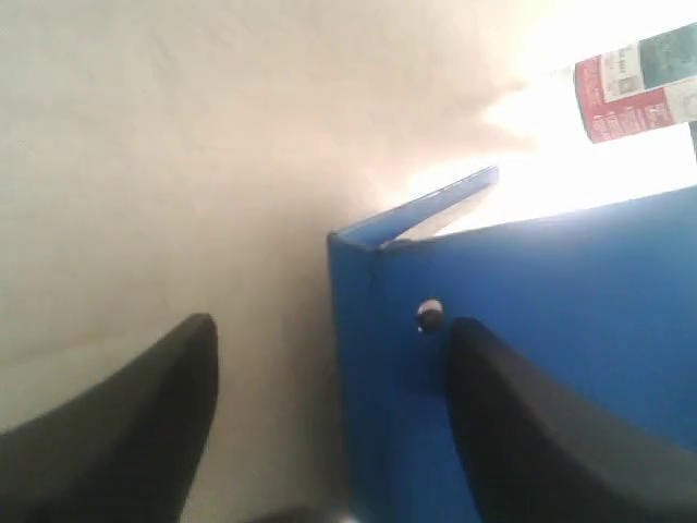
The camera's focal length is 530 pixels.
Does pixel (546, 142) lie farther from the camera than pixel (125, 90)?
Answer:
Yep.
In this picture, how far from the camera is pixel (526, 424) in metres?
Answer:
0.071
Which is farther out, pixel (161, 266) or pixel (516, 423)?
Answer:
pixel (161, 266)
